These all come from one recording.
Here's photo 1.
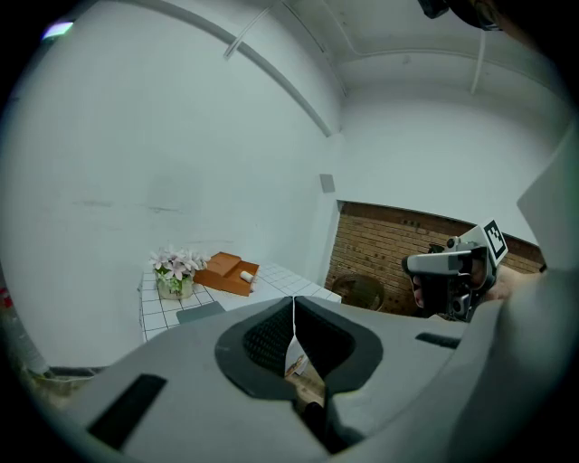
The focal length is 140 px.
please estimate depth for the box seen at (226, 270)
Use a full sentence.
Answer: The distance between the camera and the box seen at (226, 270) comes out to 57.9cm.
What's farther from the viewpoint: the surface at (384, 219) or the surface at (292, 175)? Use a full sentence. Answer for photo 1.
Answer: Comparing how far the surface at (384, 219) and the surface at (292, 175) are from the camera, the farther is the surface at (384, 219).
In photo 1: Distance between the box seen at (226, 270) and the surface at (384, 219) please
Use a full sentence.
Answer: distance from the box seen at (226, 270) to the surface at (384, 219) is roughly 153.3cm
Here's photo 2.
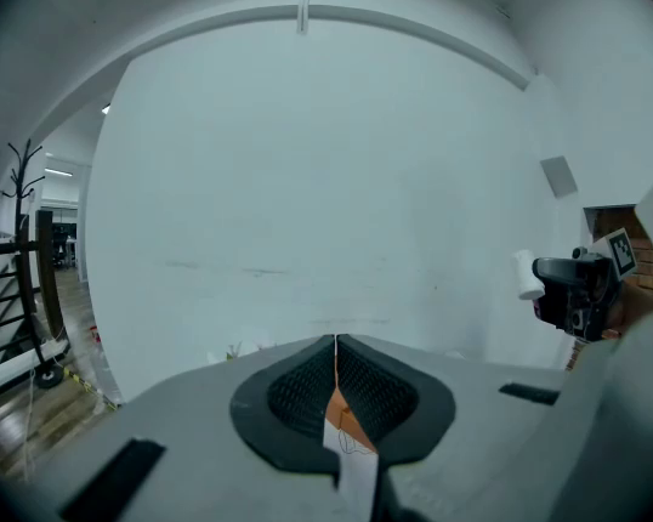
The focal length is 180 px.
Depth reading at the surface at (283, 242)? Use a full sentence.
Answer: The surface at (283, 242) has a depth from the camera of 53.4cm.
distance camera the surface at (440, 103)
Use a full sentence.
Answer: Along the camera's viewing axis, the surface at (440, 103) is 47.9cm out.
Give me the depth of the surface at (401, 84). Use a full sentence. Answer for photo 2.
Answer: The surface at (401, 84) lies at roughly 46.6cm from the camera.
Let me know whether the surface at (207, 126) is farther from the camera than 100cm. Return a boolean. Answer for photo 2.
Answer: False
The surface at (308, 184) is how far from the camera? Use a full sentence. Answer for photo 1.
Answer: The distance from the camera to the surface at (308, 184) is 130.1cm.
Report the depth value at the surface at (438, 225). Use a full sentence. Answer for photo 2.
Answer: The range from the camera to the surface at (438, 225) is 54.3cm.
